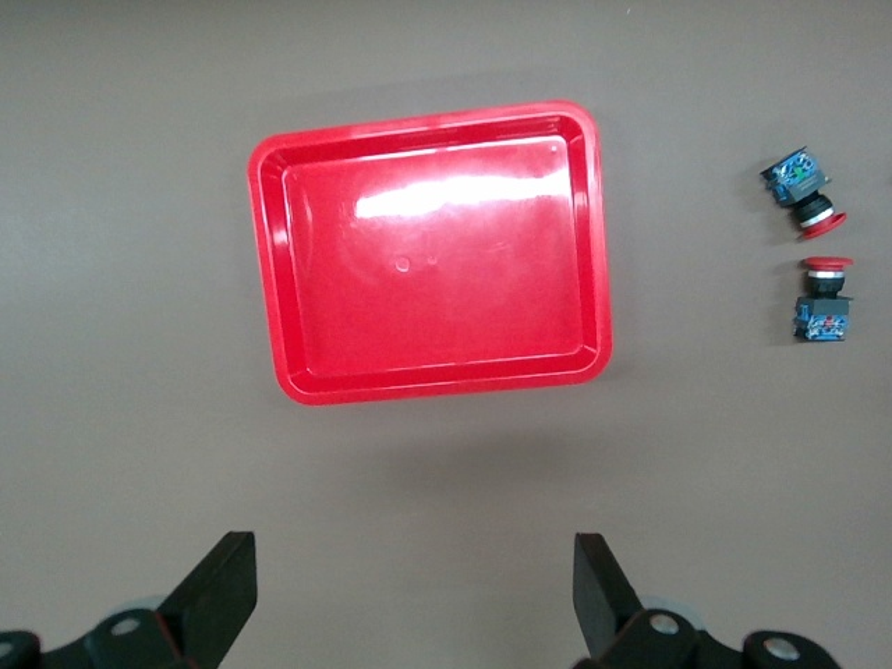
Input: Does the red tray at x=434, y=252 measure less than 18 cm from side to side? Return JSON.
Output: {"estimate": false}
Input: What's the z-distance of the red tray at x=434, y=252 from the camera? (in cm) Return JSON.
Output: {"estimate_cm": 54.0}
